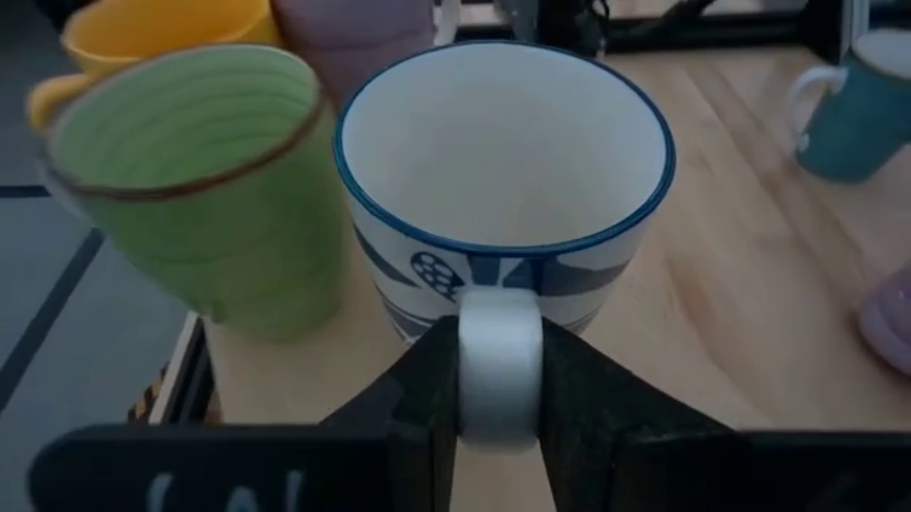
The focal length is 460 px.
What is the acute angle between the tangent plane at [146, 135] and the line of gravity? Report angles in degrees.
19 deg

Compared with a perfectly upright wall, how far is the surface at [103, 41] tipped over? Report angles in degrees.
40 deg

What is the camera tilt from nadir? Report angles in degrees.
39 deg

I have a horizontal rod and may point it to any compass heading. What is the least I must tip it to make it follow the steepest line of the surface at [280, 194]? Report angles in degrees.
85 deg

